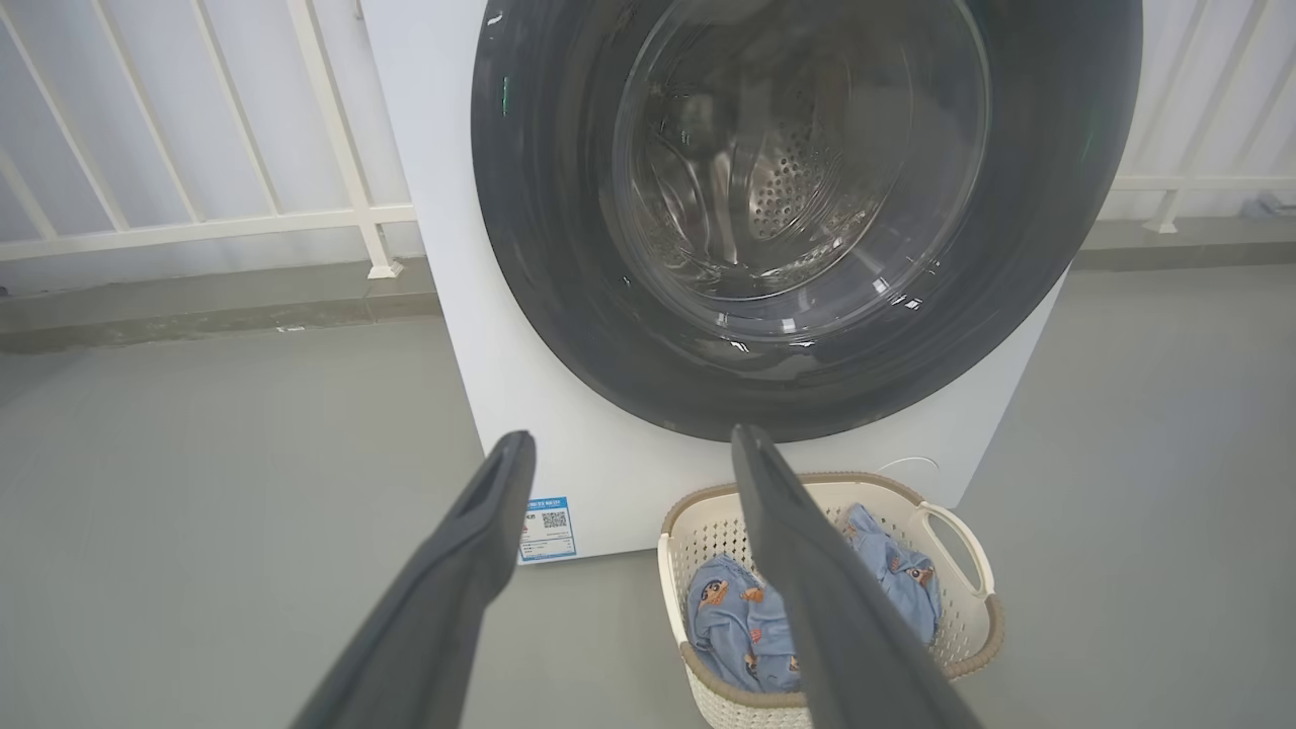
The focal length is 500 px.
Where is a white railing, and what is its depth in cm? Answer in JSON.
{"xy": [198, 224], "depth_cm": 95.2}
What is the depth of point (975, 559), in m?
0.443
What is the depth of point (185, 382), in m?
0.959
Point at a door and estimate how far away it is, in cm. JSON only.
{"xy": [547, 254], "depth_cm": 37.8}
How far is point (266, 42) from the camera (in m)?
0.816
